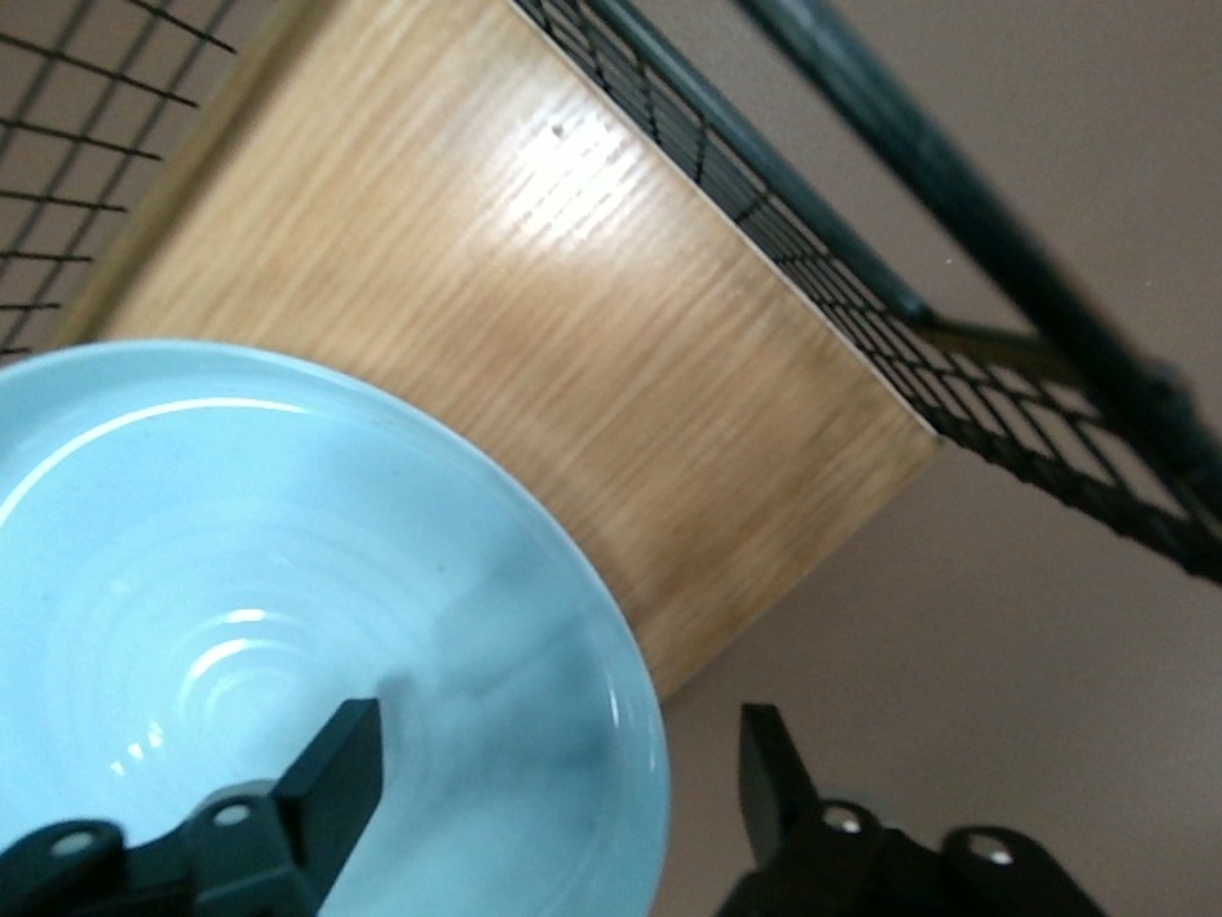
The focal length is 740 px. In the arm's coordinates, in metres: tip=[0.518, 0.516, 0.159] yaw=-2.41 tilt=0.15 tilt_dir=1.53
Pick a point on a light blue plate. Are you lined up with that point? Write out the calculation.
Light blue plate: pixel (249, 543)
Spot straight below the gripper: (567, 730)
Gap right in the picture ≈ -0.065 m
Gap up in the picture ≈ 0.044 m
Picture right, in the arm's axes = (cos(yaw), sin(yaw)) = (cos(-2.41), sin(-2.41)) = (-0.744, -0.668)
Picture up, in the arm's axes = (-sin(yaw), cos(yaw)) = (0.668, -0.744)
Move = gap right · picture right + gap up · picture up = -0.065 · (-0.744, -0.668) + 0.044 · (0.668, -0.744) = (0.078, 0.011) m
Goal = tip + move = (0.518, 0.516) + (0.078, 0.011) = (0.596, 0.527) m
Length of the move = √(0.078² + 0.011²) = 0.079 m
Lined up (within 0.02 m)? 0.079 ≥ 0.02, so no
